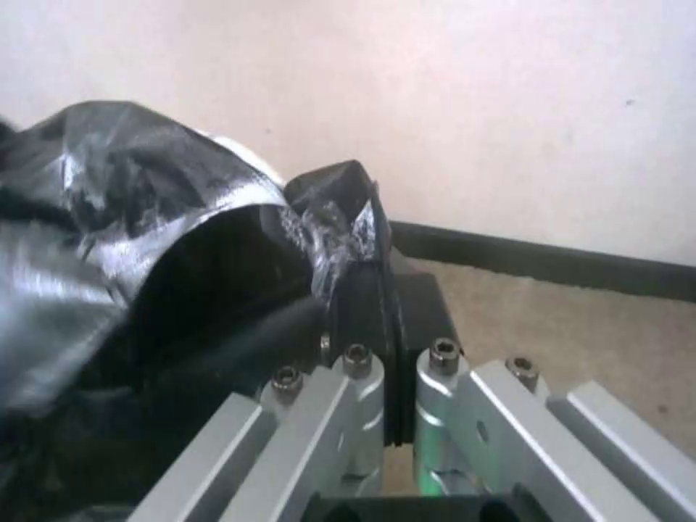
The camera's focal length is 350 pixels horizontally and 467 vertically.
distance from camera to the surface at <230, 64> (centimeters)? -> The camera is 45.2 centimeters from the surface at <230, 64>.
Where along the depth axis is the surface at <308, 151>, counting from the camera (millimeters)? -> Depth: 520 millimeters.
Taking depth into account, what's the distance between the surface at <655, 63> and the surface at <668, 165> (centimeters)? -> The distance is about 11.9 centimeters.
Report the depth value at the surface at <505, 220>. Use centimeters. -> 52.4 centimeters.
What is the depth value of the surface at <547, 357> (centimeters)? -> About 50.9 centimeters.
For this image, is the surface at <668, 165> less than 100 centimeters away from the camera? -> Yes
